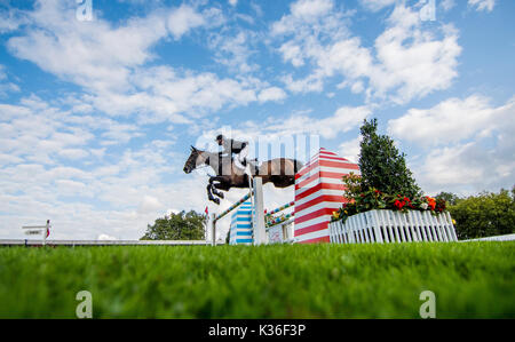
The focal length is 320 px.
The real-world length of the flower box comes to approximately 1.61 m.
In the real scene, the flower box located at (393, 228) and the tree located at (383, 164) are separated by 0.96 m, point to point.
